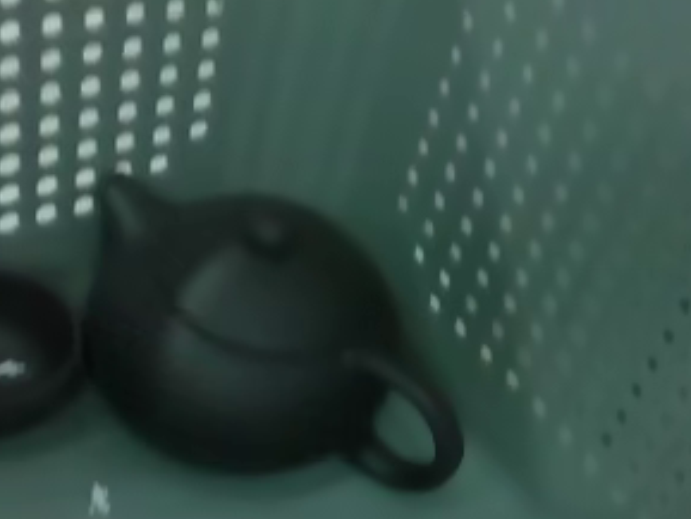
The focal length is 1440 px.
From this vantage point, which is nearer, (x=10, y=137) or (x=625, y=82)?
(x=625, y=82)

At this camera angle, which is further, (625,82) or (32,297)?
(32,297)

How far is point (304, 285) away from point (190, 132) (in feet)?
0.181

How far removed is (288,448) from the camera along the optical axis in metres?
0.363

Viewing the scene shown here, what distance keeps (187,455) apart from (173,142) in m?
0.081

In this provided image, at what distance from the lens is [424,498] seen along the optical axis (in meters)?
0.383

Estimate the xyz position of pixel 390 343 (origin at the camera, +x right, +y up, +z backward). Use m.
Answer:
(0.012, -0.022, -0.376)

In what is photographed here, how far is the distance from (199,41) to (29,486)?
0.118 metres

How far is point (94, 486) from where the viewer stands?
0.366 meters

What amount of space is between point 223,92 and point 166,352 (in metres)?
0.070

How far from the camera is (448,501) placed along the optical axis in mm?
383

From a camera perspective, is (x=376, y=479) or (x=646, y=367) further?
(x=376, y=479)

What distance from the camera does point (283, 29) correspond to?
0.362m

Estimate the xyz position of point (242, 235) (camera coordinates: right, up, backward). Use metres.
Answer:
(-0.025, 0.006, -0.356)

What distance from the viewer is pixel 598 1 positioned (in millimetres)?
305

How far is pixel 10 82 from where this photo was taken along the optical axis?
0.342 metres

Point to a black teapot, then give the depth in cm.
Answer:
(245,343), 35.1 cm

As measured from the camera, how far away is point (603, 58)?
0.310m
